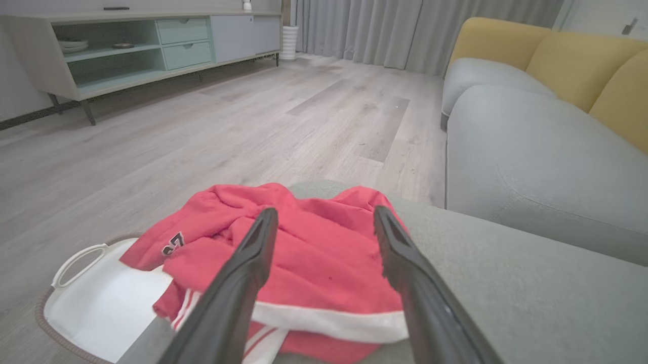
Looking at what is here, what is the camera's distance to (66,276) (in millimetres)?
483

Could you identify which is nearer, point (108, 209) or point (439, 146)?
point (108, 209)

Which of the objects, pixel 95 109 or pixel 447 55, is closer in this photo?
pixel 95 109

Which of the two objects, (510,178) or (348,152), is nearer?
(510,178)

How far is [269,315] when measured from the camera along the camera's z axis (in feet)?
0.593

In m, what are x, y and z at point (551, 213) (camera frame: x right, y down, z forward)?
(0.460, 0.043, 0.482)

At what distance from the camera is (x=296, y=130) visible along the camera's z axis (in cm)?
145.9

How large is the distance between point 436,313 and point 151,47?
204.9 cm

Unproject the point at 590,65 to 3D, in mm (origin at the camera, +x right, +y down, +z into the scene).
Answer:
(1430, -680, 1232)

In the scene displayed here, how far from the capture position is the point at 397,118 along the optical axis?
1781mm

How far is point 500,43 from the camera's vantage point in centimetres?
215.0

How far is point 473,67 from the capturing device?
1.735 m

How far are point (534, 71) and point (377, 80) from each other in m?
1.366

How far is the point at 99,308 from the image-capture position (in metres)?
0.475

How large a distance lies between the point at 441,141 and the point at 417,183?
57.5cm

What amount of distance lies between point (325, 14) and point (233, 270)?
13.520 ft

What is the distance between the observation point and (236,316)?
63 mm
